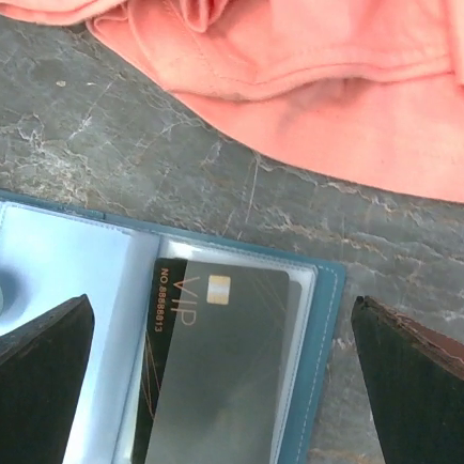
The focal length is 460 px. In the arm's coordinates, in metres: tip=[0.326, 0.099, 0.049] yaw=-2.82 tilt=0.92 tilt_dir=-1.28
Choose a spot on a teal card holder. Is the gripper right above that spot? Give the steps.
Teal card holder: at (37, 251)
Where the gripper would land: (217, 297)
Offset right in the image ≈ -0.070 m
Offset up in the image ≈ 0.019 m
Image right, in the arm's axes = (cos(yaw), sin(yaw)) = (cos(-2.82), sin(-2.82)) = (-0.949, -0.316)
Image up, in the arm's axes = (-sin(yaw), cos(yaw)) = (0.316, -0.949)
Move = offset right × image right + offset up × image up = -0.070 × (-0.949, -0.316) + 0.019 × (0.316, -0.949) = (0.072, 0.004) m
Goal = tip + move = (0.326, 0.099) + (0.072, 0.004) = (0.398, 0.103) m
Length of the move = √(0.072² + 0.004²) = 0.072 m
Lined up (within 0.02 m)? 0.072 ≥ 0.02, so no
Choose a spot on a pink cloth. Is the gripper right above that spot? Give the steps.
Pink cloth: at (444, 97)
Where the gripper would land: (217, 297)
Offset right in the image ≈ 0.094 m
Offset up in the image ≈ 0.083 m
Image right, in the arm's axes = (cos(yaw), sin(yaw)) = (cos(-2.82), sin(-2.82)) = (-0.949, -0.316)
Image up, in the arm's axes = (-sin(yaw), cos(yaw)) = (0.316, -0.949)
Move = offset right × image right + offset up × image up = 0.094 × (-0.949, -0.316) + 0.083 × (0.316, -0.949) = (-0.063, -0.108) m
Goal = tip + move = (0.326, 0.099) + (-0.063, -0.108) = (0.263, -0.009) m
Length of the move = √((-0.063)² + (-0.108)²) = 0.125 m
Lined up (within 0.02 m)? 0.125 ≥ 0.02, so no
